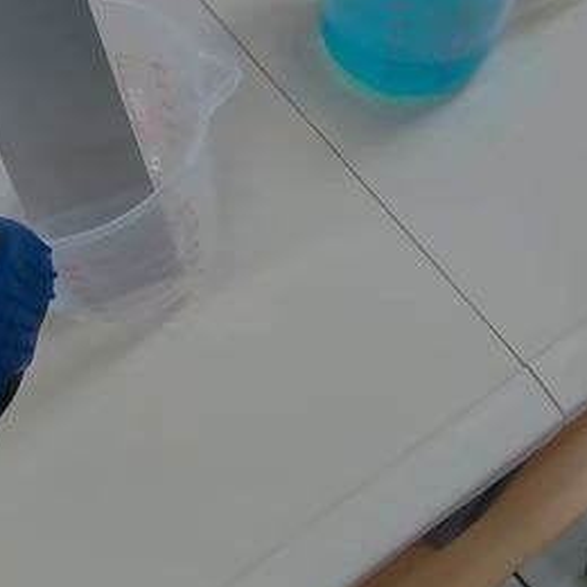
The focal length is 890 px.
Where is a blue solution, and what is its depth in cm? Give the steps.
Location: (409, 28)
Edge pixels: (324, 8), (493, 38)
Size in the image = sqrt((493 - 324)^2 + (38 - 8)^2) = 172 px
Real size: about 7.0 cm
Distance from the camera = focal length * real size / size in the image = 890 * 7.0 / 172 = 36.2 cm
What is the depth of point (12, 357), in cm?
10.4
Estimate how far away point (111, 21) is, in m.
0.290
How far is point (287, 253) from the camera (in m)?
0.344
